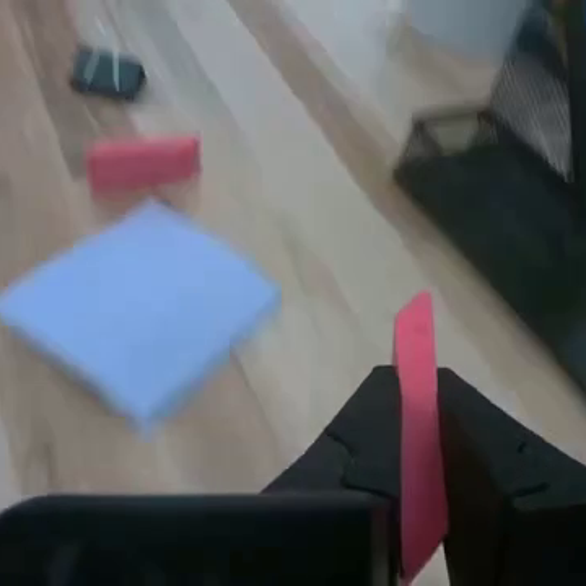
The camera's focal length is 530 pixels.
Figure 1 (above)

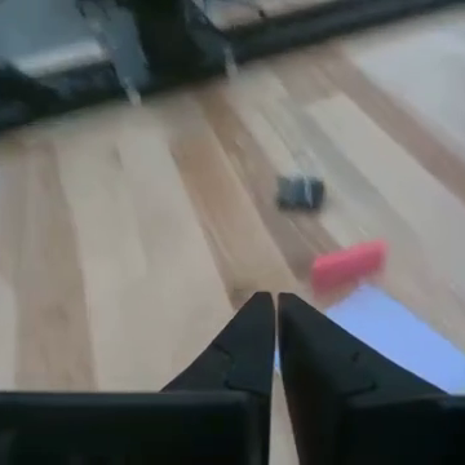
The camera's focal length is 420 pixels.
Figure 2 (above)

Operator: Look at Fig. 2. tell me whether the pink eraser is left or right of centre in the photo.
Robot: right
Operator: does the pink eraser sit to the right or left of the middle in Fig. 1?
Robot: left
